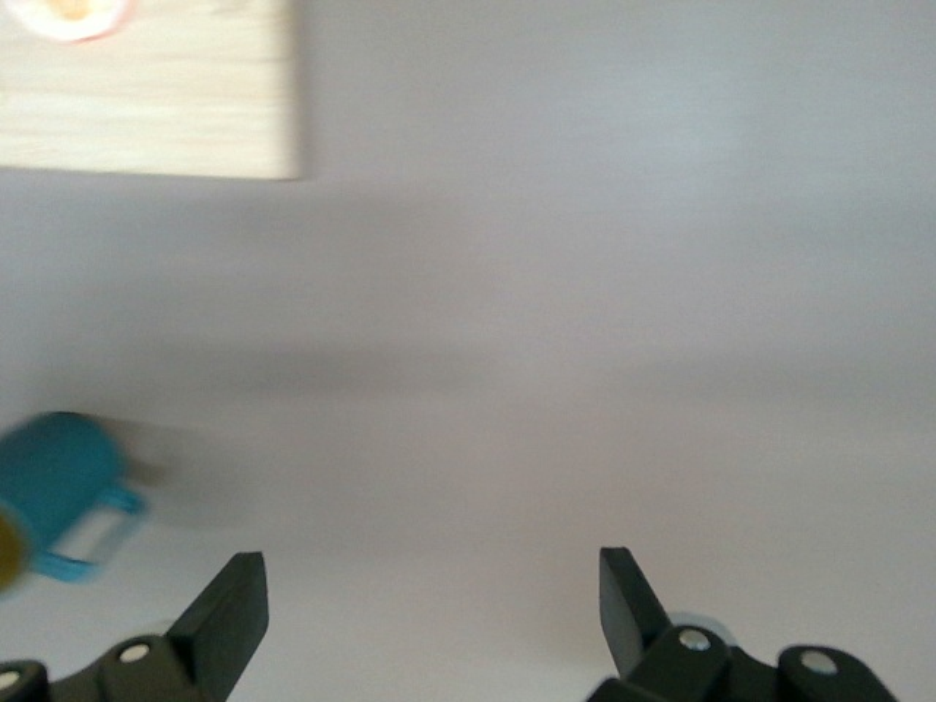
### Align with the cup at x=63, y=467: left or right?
left

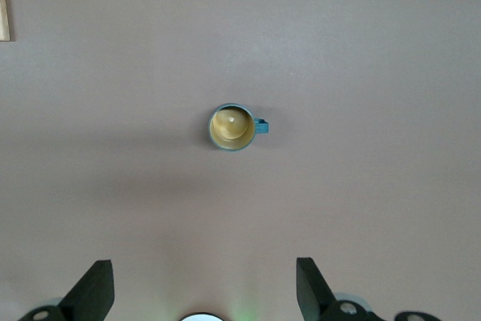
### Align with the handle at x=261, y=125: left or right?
right

